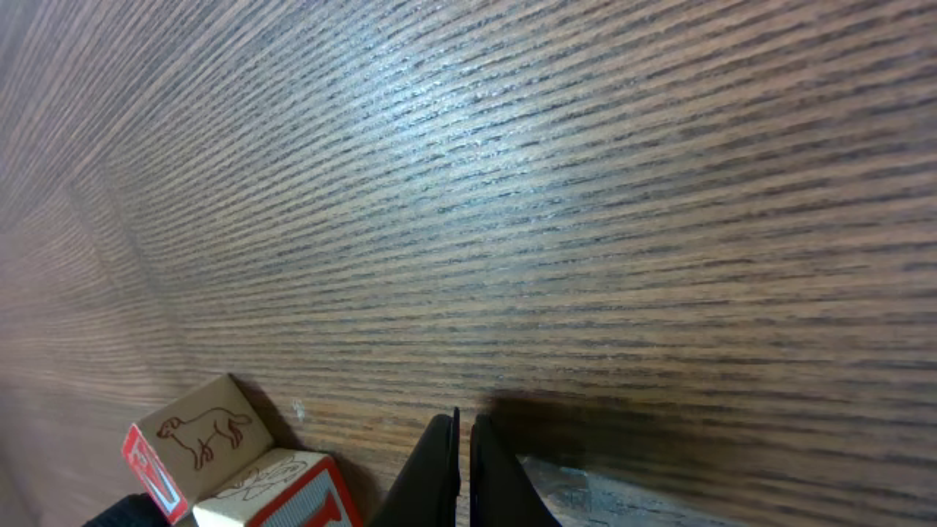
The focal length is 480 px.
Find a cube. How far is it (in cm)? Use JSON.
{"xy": [199, 438], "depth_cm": 14.1}
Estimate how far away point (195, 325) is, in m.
0.161
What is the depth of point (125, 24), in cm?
12.5
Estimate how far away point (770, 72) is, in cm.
5.5
